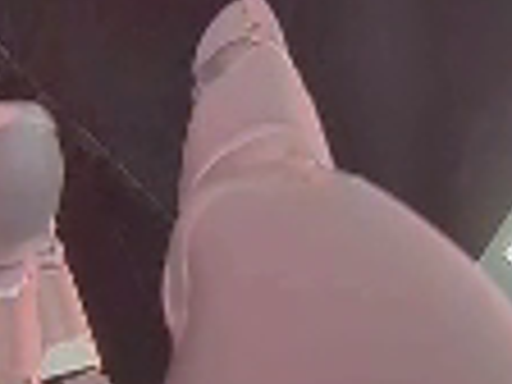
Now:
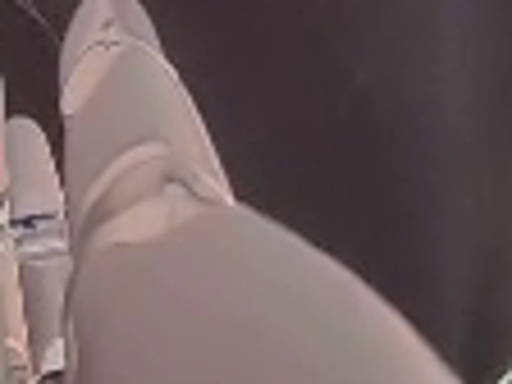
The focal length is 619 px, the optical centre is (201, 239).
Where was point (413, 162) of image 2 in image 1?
[343, 93]
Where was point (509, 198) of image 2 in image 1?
[443, 119]
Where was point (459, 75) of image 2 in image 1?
[383, 1]
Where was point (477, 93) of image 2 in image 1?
[403, 18]
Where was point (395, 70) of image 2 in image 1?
[317, 3]
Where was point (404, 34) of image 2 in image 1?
out of view
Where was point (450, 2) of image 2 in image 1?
out of view
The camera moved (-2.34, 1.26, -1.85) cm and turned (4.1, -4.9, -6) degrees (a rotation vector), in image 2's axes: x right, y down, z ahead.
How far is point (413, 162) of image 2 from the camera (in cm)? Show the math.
Same point in image 1: (343, 93)
Lens distortion: too large to triangulate
Depth ≈ 108.9 cm
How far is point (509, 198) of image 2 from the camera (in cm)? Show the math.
Same point in image 1: (443, 119)
Lens distortion: too large to triangulate
Depth ≈ 109.6 cm
